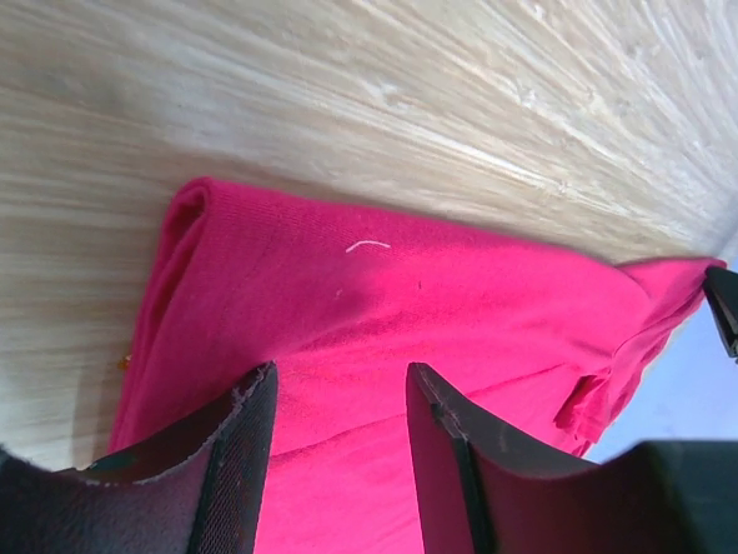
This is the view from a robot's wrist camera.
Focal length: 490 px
How far should the end effector advance along its axis to be level with the red cloth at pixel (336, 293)?

1.4 centimeters ahead.

Gripper pointing at the red cloth with under 3 centimeters of offset from its axis?

Yes.

